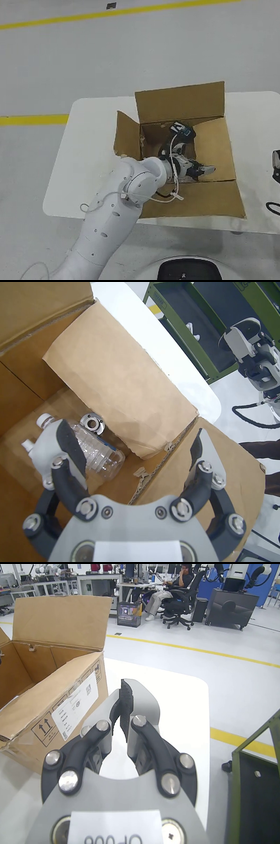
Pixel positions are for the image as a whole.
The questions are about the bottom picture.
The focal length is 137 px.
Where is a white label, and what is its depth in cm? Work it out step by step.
Location: (74, 710)
Edge pixels: (57, 728), (95, 677)
Size in the image = √((95 - 57)² + (728 - 677)²) = 64 px
True size ≈ 12.3 cm
Distance from the camera = focal length · true size / size in the image = 137 · 12.3 / 64 = 26.3 cm
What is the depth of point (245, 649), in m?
2.049
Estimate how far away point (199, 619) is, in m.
3.012
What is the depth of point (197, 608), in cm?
286.0
